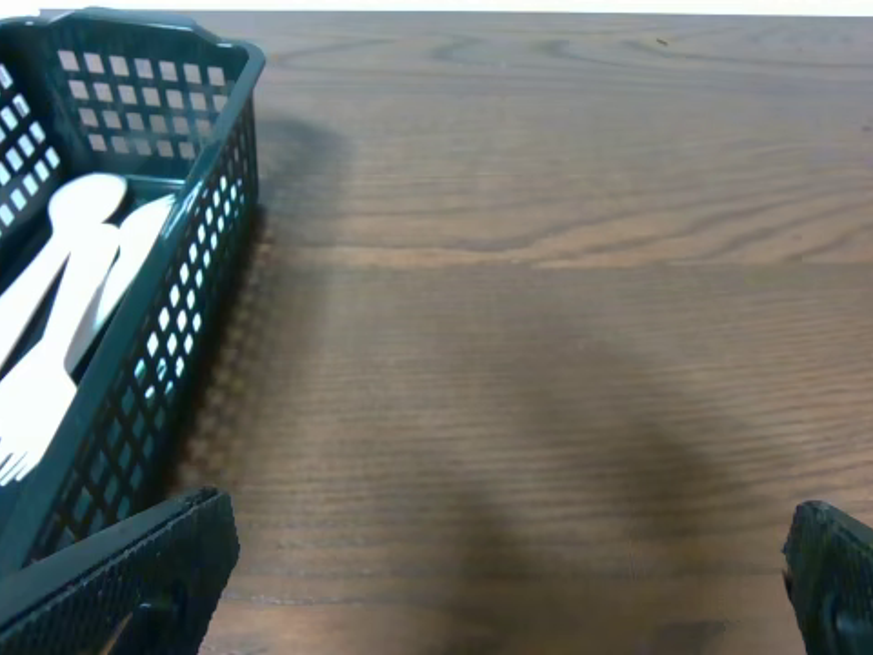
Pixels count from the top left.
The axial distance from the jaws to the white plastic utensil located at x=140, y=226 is 232 millimetres.
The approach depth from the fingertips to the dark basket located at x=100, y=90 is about 263 millimetres.
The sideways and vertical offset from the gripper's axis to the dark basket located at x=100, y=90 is 219 millimetres to the left and 56 millimetres up.
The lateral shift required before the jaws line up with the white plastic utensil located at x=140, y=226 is 196 millimetres to the left.
